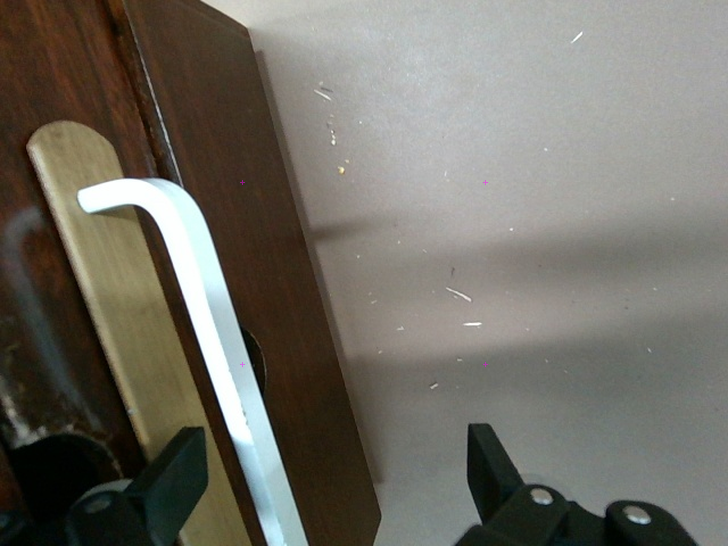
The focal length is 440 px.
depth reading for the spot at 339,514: 25 cm.
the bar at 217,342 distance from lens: 13 cm.
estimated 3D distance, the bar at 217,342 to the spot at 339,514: 17 cm.
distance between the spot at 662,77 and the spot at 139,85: 24 cm.
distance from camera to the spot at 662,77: 22 cm.
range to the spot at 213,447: 14 cm.
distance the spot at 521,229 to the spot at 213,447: 20 cm.
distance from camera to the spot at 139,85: 16 cm.
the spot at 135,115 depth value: 16 cm.
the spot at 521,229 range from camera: 25 cm.
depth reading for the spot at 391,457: 31 cm.
